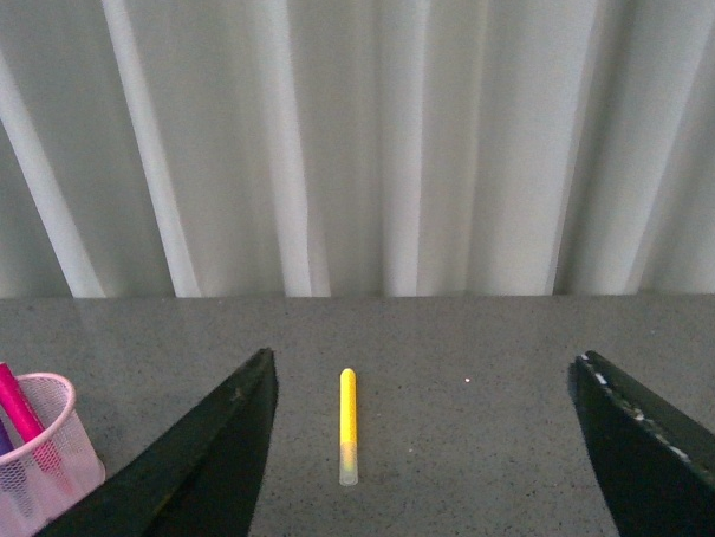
The cup at pixel (40, 453) is the target. How far do I shift sideways and vertically to align (centimeters)?
=> 24.8 cm to the left; 21.5 cm down
How far ahead, along the approach direction, is the cup at pixel (40, 453) from the gripper fingers (centimeters)?
=> Approximately 14.0 cm
